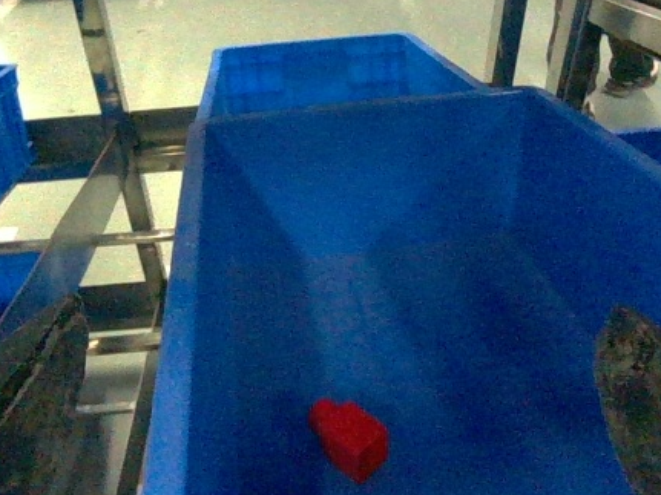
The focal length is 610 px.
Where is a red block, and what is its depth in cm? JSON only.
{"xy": [350, 437], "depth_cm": 41.2}
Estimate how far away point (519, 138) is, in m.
0.628
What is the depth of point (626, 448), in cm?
9.0
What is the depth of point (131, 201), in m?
1.056
